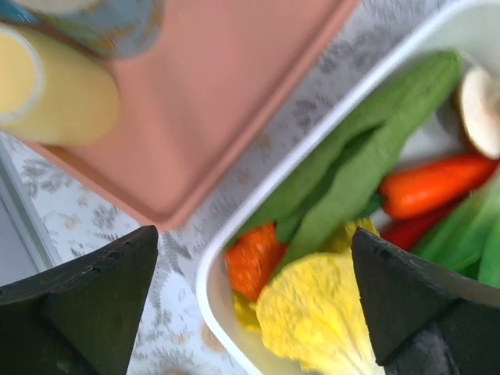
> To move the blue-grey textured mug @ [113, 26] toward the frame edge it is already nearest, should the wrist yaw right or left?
Right
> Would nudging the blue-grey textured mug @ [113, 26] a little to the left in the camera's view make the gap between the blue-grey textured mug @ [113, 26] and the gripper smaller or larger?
Larger
